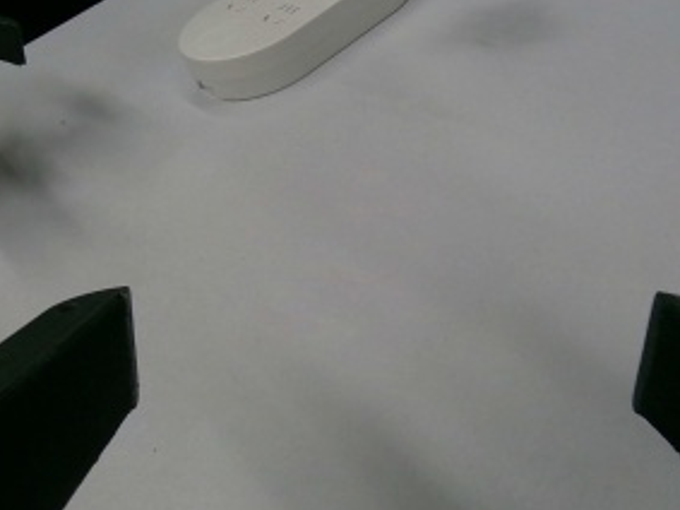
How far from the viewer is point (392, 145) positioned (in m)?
0.272

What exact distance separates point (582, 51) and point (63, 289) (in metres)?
0.300

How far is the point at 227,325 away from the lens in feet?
0.740

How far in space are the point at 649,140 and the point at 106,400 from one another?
238 mm

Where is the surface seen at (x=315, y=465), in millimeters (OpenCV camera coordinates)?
(-8, 72, 177)

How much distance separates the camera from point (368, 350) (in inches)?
7.90

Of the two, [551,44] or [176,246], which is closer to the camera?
[176,246]

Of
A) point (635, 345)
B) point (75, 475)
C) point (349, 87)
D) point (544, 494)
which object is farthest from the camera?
point (349, 87)

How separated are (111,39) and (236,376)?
386 mm

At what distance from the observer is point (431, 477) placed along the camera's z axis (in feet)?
0.542

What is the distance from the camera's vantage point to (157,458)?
194 millimetres

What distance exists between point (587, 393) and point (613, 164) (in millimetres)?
108

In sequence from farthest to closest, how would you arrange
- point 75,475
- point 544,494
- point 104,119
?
point 104,119 → point 544,494 → point 75,475

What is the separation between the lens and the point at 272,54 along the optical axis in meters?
0.315

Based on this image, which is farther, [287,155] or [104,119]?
[104,119]

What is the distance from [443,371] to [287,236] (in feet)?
0.334

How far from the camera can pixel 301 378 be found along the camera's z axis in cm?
20.0

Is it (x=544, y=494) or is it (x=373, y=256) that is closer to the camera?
(x=544, y=494)

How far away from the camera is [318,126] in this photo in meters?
0.300

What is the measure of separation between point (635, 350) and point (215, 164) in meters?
0.230

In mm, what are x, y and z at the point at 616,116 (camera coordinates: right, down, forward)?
(128, -64, 244)

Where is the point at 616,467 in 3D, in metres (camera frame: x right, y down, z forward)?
(0.081, 0.063, 0.153)

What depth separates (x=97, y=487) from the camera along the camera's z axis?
0.633 feet
